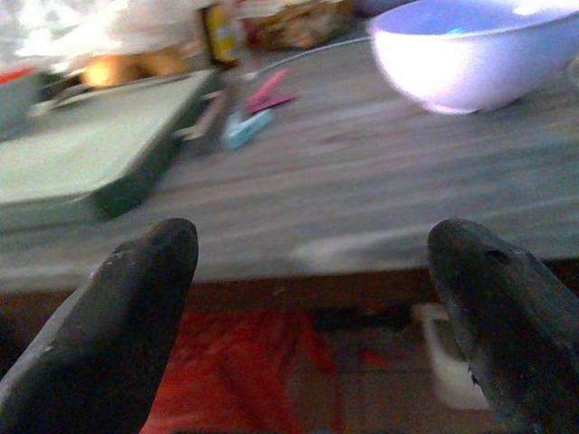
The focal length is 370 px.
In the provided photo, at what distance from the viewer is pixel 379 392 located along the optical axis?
2.649ft

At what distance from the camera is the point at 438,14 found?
28.7 cm

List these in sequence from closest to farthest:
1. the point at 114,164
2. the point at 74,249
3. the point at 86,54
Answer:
the point at 74,249, the point at 114,164, the point at 86,54

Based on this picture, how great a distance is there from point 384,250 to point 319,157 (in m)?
0.098

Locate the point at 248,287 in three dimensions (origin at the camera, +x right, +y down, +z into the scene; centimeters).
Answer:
(-2.2, 3.7, 19.2)

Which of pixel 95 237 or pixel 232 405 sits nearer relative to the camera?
pixel 95 237

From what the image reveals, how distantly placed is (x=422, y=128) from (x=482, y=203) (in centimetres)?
9.0

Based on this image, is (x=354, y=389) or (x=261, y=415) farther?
(x=354, y=389)

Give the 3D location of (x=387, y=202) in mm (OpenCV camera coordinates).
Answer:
(52, -7, 196)

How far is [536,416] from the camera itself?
2.38 inches

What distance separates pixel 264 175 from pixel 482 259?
185 mm

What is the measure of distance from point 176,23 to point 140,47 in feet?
0.182

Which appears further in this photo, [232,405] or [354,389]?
[354,389]

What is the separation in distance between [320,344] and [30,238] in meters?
0.639

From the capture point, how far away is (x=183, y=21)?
0.468m

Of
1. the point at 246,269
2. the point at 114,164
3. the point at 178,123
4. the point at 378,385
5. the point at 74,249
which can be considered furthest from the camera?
the point at 378,385

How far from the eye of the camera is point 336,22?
0.497 m

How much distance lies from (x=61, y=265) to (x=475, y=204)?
230 mm

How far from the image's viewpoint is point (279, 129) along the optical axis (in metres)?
0.303

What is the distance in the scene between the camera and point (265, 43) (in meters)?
0.533

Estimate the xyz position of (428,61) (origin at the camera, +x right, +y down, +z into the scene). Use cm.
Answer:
(8.2, -9.2, 21.6)

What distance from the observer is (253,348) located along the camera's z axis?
44.5 centimetres

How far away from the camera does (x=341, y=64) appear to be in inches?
16.22
